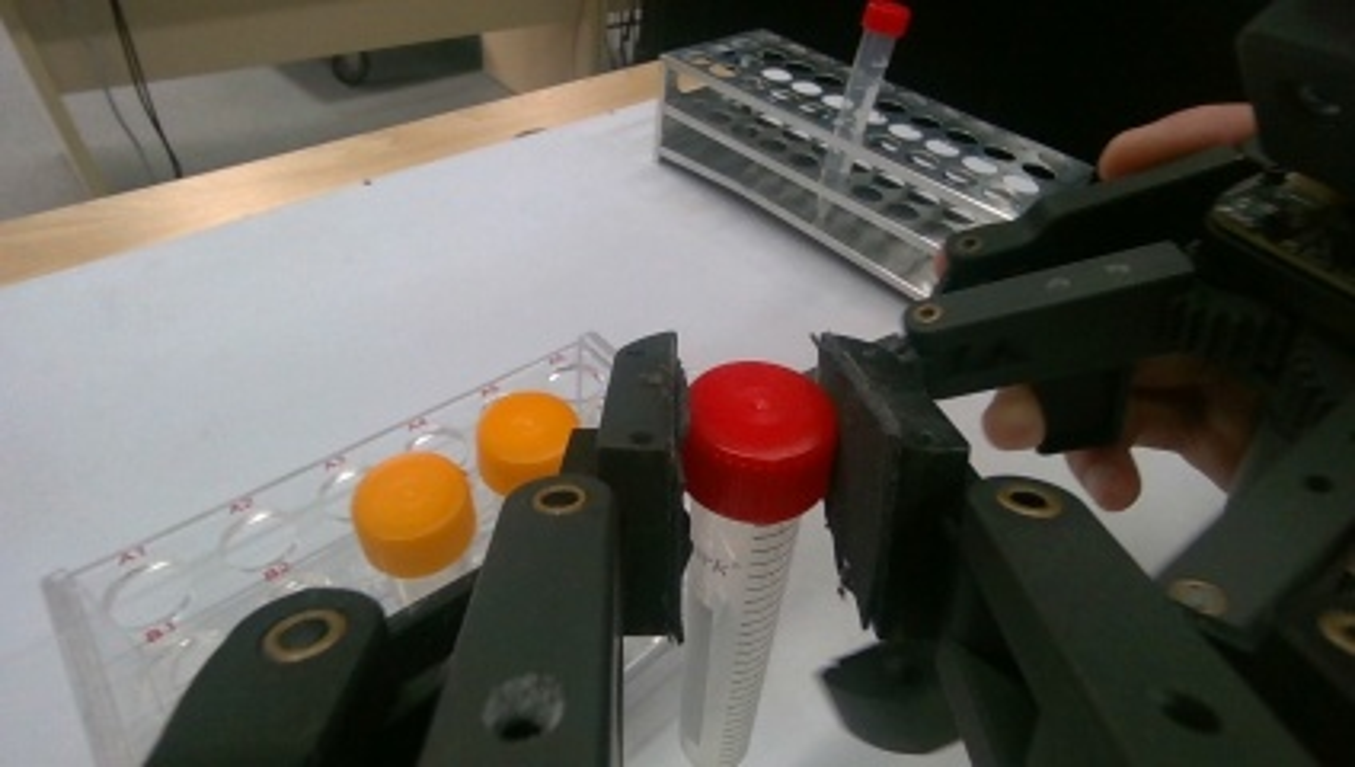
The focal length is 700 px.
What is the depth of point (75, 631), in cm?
14.9
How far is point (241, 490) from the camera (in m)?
0.259
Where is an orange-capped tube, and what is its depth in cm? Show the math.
Position in the image: (528, 423)
Opposite edges: (477, 457), (574, 415)
Apparent span = sqrt((574 - 477)^2 + (457 - 415)^2) = 106 px
True span ≈ 2.0 cm
Distance = focal length * true span / apparent span = 700 * 2.0 / 106 = 13.2 cm
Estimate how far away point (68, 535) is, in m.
0.238
